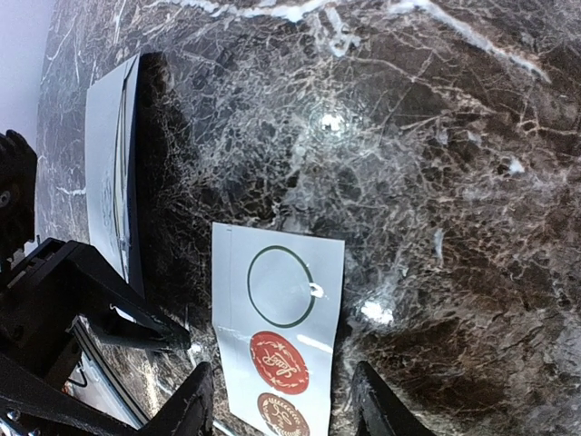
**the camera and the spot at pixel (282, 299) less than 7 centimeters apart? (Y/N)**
N

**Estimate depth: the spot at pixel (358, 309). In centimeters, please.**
The depth is 10.1 centimeters.

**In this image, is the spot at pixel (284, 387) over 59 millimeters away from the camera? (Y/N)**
Y

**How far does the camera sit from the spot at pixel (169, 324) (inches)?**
5.6 inches or so.

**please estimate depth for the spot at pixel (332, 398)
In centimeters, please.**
11.2 centimeters, roughly.

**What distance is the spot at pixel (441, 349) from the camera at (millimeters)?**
I'd say 83 millimeters.

